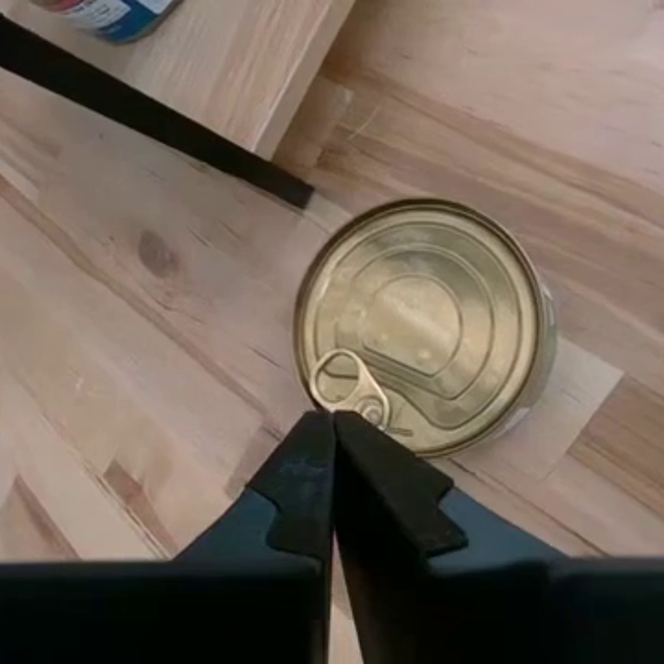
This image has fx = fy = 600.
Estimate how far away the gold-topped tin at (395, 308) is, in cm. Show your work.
Actual span ≈ 8.7 cm
Endpoints: (308, 266), (546, 381)
Apparent span = √((546 - 308)² + (381 - 266)²) = 264 px
Distance = focal length × actual span / apparent span = 600 × 8.7 / 264 = 19.8 cm
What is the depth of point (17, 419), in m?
0.350
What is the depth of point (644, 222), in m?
0.190
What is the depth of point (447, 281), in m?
0.192
